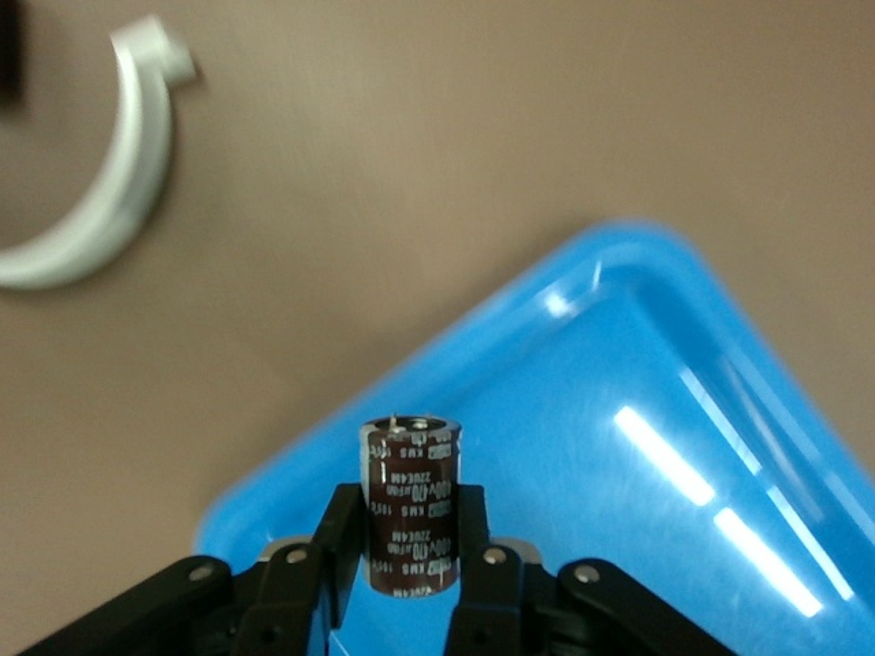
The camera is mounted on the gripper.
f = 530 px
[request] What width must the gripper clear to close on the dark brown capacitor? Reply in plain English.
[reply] The dark brown capacitor has a width of 2.5 cm.
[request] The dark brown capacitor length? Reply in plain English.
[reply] The estimate for the length of the dark brown capacitor is 4.9 cm.
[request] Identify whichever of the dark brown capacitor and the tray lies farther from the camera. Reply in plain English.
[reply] Of the dark brown capacitor and the tray, the one sitting further away is the tray.
